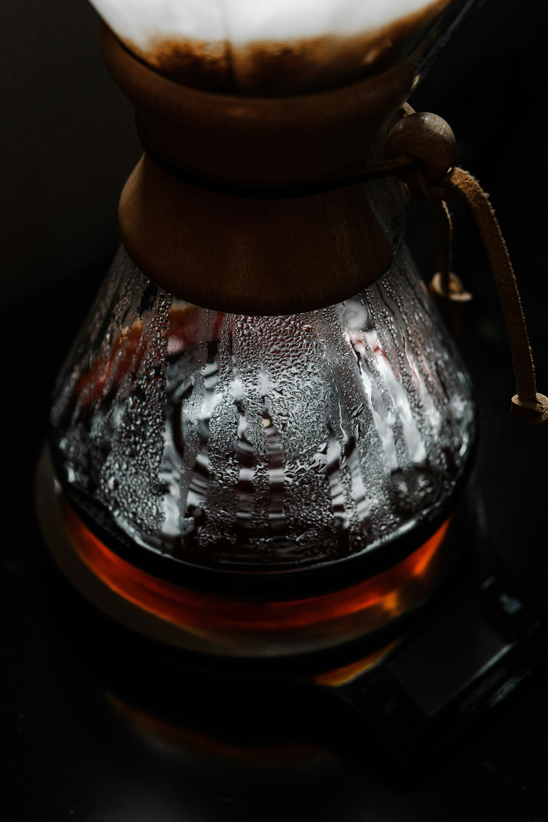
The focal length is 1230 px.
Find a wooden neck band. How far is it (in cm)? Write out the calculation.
Location: (253, 157)
Opposite edges: (140, 162), (381, 231)
Apparent size = sqrt((381 - 140)**2 + (231 - 162)**2) = 251 px
Actual size ~ 7.2 cm
Distance = focal length * actual size / apparent size = 1230 * 7.2 / 251 = 35.3 cm
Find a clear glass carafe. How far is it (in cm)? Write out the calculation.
Location: (261, 426)
Opposite edges: (51, 436), (472, 420)
Apparent size = sqrt((472 - 51)**2 + (436 - 420)**2) = 421 px
Actual size ~ 14.5 cm
Distance = focal length * actual size / apparent size = 1230 * 14.5 / 421 = 42.4 cm
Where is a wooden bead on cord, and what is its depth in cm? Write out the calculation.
Location: (423, 144)
Opposite edges: (396, 124), (452, 164)
Apparent size = sqrt((452 - 396)**2 + (164 - 124)**2) = 69 px
Actual size ~ 1.9 cm
Distance = focal length * actual size / apparent size = 1230 * 1.9 / 69 = 33.9 cm
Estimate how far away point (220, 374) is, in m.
0.407
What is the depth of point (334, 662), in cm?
42.2
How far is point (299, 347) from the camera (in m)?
0.404
